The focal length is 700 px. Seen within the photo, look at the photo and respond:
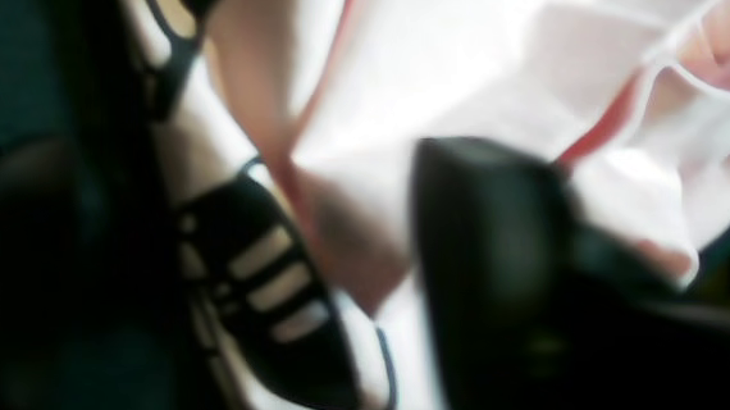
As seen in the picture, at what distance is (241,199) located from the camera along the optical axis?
10.7 cm

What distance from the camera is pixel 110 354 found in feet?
0.439

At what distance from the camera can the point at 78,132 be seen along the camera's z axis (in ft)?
0.394

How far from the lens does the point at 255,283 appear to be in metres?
0.113

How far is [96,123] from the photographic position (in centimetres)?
12.2

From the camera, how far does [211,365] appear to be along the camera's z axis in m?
0.146

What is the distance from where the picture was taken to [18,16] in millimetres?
109

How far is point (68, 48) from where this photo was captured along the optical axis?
0.381 ft

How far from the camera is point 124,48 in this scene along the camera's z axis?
0.124 m
